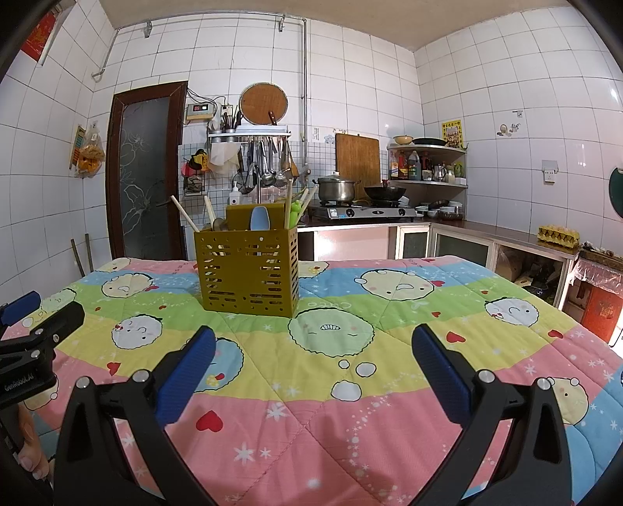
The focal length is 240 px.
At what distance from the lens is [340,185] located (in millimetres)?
1475

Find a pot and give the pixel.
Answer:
(336, 189)

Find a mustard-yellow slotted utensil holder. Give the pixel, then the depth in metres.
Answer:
[249,269], 0.339 metres

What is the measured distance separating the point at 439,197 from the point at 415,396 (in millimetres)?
2280

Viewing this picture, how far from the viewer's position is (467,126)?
5.232 ft

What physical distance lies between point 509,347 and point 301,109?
6.349 ft

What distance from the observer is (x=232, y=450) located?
12.9 cm

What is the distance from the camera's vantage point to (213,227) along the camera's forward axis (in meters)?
0.383

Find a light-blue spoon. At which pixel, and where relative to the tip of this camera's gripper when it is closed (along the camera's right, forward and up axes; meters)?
(260, 219), offset (-0.088, 0.261, 0.097)

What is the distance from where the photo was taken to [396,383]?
0.201 meters

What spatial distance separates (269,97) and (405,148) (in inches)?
48.80

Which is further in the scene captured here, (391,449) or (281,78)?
(281,78)

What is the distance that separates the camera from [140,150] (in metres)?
1.300

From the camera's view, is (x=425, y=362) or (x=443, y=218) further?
(x=443, y=218)

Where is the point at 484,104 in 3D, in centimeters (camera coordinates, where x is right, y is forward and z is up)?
(147.5, 134.2, 129.9)

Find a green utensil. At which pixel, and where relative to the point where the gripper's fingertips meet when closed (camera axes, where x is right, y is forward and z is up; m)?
(295, 210), offset (-0.028, 0.248, 0.108)

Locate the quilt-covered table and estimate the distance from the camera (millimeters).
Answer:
(389, 389), 194 millimeters

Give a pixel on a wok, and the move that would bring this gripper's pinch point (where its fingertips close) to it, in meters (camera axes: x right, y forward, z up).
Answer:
(384, 192), offset (0.499, 1.458, 0.480)

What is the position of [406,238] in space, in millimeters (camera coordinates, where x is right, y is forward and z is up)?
(641, 1548, 115)

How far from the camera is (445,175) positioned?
1743mm

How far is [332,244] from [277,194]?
0.606 meters

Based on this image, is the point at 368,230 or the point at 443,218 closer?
the point at 368,230

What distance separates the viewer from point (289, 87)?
1559 millimetres
